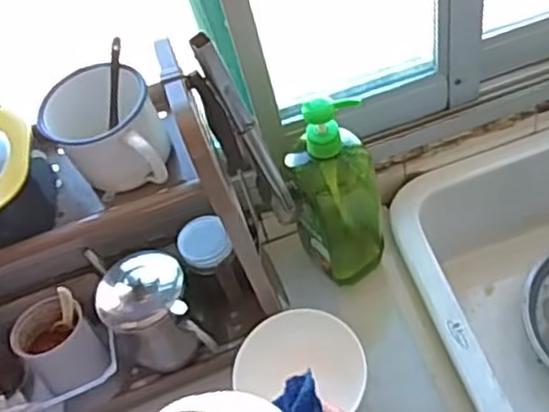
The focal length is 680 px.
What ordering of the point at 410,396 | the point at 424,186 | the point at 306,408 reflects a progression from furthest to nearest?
the point at 424,186 > the point at 410,396 > the point at 306,408

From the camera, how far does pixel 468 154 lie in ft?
2.98

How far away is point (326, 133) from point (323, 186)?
0.296ft

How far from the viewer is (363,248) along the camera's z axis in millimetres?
835

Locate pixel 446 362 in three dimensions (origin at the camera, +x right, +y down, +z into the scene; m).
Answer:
(0.204, 0.182, 0.795)

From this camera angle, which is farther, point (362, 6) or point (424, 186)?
point (424, 186)

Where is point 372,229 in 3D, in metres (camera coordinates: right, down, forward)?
(0.120, 0.028, 0.813)

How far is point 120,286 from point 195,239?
0.09 m

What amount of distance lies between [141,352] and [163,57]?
363mm

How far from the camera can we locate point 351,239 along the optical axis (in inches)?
32.18

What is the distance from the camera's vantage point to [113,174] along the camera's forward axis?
60.5 cm

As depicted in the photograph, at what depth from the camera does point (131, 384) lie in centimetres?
84.7

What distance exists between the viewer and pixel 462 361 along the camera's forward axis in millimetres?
751

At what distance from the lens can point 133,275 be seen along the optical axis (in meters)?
0.77

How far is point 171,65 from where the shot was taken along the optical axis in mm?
563

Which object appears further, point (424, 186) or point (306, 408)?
point (424, 186)

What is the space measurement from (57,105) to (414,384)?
488mm

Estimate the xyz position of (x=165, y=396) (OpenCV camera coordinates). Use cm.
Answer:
(-11.7, 21.1, 81.6)

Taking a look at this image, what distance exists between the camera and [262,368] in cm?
69.8

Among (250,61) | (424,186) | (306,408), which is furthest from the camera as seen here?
(424,186)

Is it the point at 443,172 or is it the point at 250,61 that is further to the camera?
the point at 443,172

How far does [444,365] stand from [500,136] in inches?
12.83

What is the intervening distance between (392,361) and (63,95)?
0.47 m
